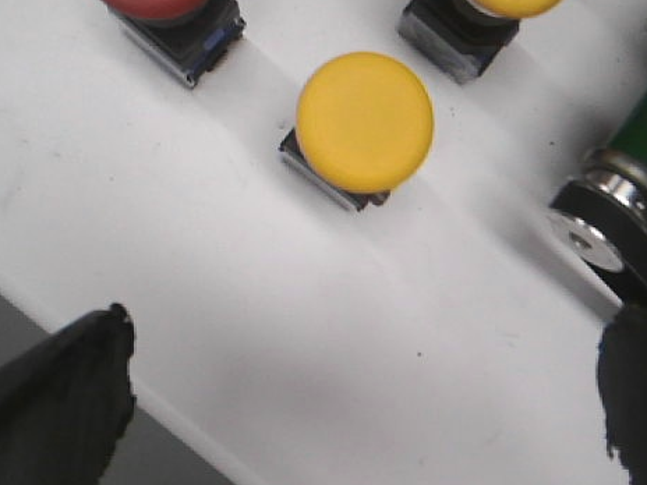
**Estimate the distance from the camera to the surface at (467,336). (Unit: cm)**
26.3

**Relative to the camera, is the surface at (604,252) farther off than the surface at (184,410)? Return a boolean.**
False

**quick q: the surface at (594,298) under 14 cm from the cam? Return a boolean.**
False

